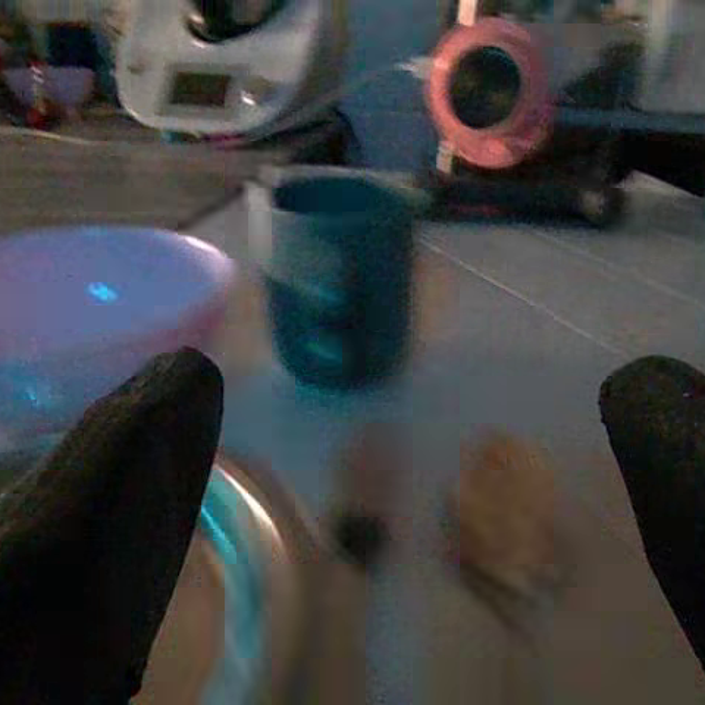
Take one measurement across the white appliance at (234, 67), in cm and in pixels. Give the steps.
Actual span ≈ 29.6 cm
Endpoints: (118, 67), (341, 67)
Span in the image = 341 − 118 = 223 px
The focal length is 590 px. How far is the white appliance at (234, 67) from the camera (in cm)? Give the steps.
Distance = focal length × actual span / span in the image = 590 × 29.6 / 223 = 78.3 cm
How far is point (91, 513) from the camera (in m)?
0.060
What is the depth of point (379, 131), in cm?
88.2
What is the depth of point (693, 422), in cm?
7.5
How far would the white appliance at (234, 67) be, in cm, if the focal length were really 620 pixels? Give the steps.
Distance = focal length × actual span / span in the image = 620 × 29.6 / 223 = 82.3 cm
